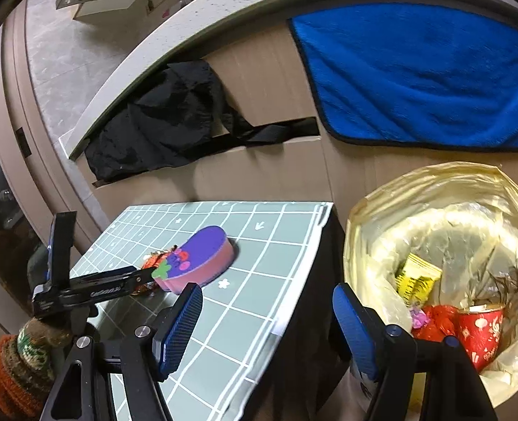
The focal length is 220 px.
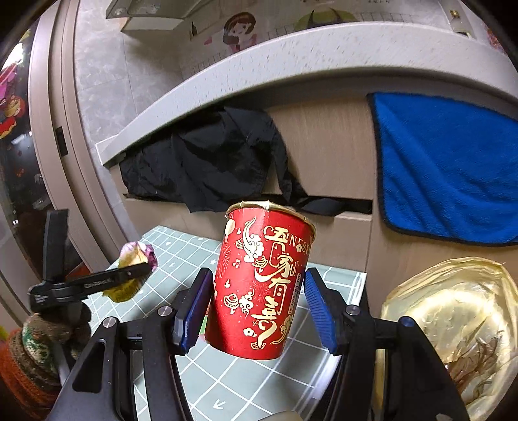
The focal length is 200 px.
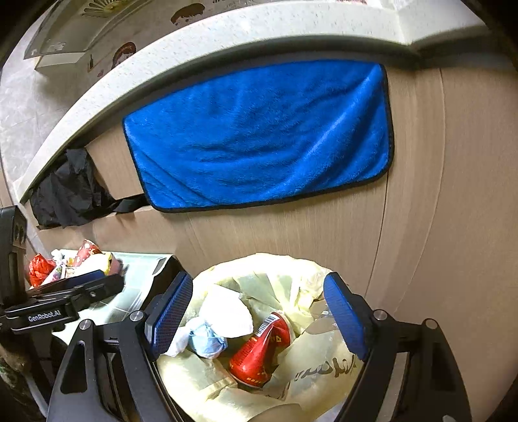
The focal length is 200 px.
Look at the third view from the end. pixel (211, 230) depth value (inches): 11.4
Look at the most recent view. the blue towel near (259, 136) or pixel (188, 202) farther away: pixel (188, 202)
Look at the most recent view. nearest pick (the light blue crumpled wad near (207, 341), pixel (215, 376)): pixel (215, 376)
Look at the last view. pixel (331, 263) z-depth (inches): 12.2
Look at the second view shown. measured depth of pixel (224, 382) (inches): 7.0
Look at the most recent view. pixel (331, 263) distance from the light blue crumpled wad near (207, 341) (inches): 8.9
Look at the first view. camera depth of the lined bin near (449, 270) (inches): 8.1
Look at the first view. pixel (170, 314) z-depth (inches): 3.2
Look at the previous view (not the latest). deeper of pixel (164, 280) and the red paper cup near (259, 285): pixel (164, 280)
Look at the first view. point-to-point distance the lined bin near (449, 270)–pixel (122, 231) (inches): 26.0
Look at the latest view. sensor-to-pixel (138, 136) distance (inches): 8.9
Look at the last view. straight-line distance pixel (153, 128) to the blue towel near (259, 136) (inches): 5.7
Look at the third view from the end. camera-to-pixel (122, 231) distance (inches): 19.2
